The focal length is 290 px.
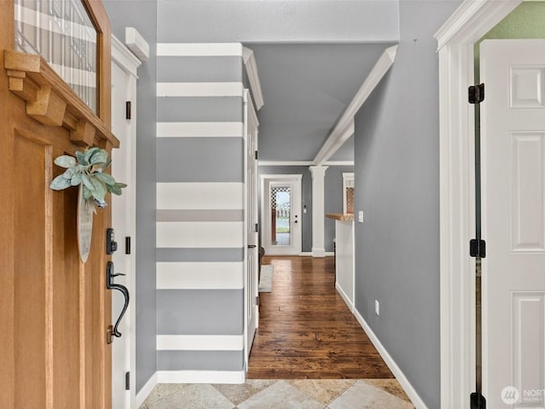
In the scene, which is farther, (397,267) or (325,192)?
(325,192)

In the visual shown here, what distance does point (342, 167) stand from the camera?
307 inches

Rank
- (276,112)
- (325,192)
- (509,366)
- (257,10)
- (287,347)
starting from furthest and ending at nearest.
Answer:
(325,192)
(276,112)
(287,347)
(257,10)
(509,366)

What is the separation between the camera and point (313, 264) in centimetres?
646

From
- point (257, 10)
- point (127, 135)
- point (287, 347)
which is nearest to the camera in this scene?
point (127, 135)

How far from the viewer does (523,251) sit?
4.54ft

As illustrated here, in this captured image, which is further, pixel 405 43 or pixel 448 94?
pixel 405 43

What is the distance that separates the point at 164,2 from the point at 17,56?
2.03 m

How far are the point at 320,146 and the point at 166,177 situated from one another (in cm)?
395

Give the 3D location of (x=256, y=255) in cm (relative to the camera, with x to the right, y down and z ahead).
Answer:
(-16, 50, 289)

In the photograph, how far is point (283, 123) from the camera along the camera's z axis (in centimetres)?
411

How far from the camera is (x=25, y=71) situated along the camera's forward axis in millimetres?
529

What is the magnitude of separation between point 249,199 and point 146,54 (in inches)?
50.5

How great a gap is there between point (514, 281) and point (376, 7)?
6.47 feet

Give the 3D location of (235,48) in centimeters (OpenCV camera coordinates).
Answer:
(-27, -112, 211)

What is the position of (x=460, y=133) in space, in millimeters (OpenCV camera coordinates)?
(952, -359, 1448)

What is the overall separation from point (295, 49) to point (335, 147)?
11.0ft

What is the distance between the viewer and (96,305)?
894mm

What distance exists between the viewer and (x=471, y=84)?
4.76ft

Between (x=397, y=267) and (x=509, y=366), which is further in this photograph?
(x=397, y=267)

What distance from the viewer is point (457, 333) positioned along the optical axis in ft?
4.80

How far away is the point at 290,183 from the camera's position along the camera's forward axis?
7944 mm

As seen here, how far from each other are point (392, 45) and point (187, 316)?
8.09 feet
